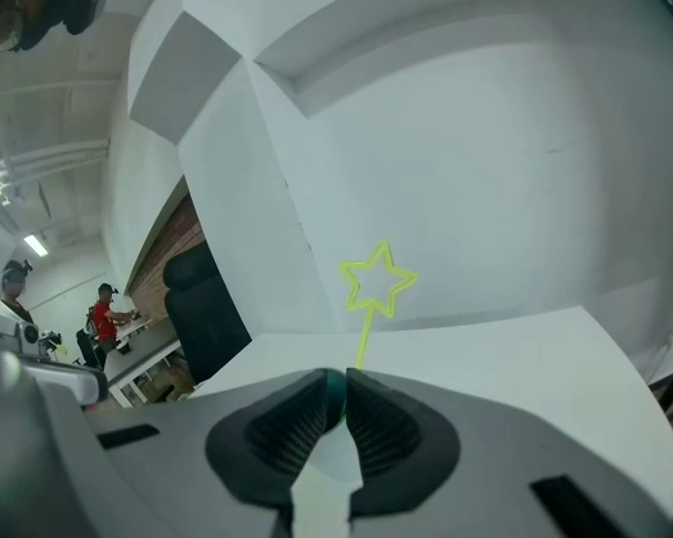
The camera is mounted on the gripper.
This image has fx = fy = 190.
Operator: Depth check: which is nearer the camera, point (x=175, y=259) or point (x=238, y=236)?
Robot: Point (x=238, y=236)
Operator: Judge whether point (x=183, y=300) lies more than 170 cm away from the camera.
Robot: No
Operator: Which of these two is further from the camera: point (x=167, y=210), point (x=286, y=345)?
Robot: Point (x=167, y=210)
